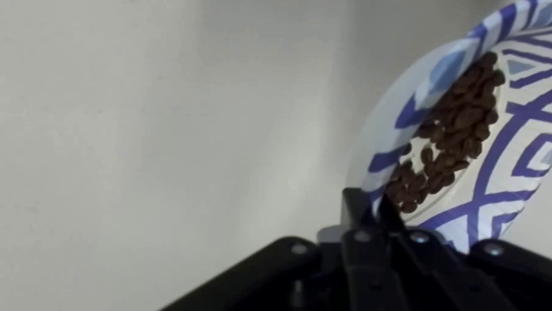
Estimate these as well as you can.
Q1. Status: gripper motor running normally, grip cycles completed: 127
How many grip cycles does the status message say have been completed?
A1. The status message says 127 grip cycles have been completed.

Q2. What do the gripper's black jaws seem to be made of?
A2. Plastic or metal, it seems

Q3. Along the viewing direction, how far away is the round blue-and-white patterned bowl @ <528, 109>? In centimeters, please.
A3. Around 19 centimeters.

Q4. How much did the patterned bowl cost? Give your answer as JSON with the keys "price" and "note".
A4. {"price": null, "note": "The photo can't show what the bowl cost."}

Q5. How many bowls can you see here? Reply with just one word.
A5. One

Q6. From this vantage point, how far off is the point at <52, 134>? In centimeters, please.
A6. Around 16 centimeters.

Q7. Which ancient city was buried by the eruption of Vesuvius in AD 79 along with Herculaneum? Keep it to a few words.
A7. Pompeii

